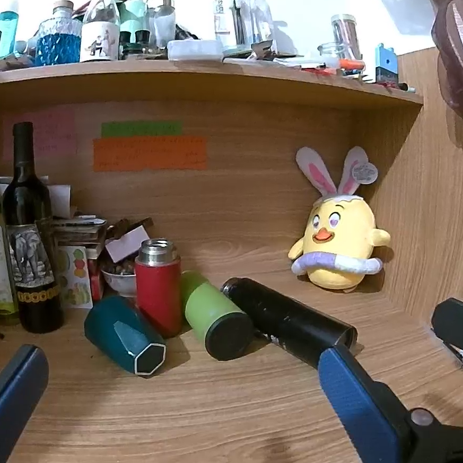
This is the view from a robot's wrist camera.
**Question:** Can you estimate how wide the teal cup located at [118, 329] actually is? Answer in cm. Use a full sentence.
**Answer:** From the image, the width of the teal cup located at [118, 329] is estimated at 6.1 centimeters.

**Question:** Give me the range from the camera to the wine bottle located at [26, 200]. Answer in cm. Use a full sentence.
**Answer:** The z-distance from the camera to the wine bottle located at [26, 200] is 38.5 centimeters.

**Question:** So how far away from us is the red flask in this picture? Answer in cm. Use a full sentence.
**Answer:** The z-distance from the camera to the red flask is 40.5 centimeters.

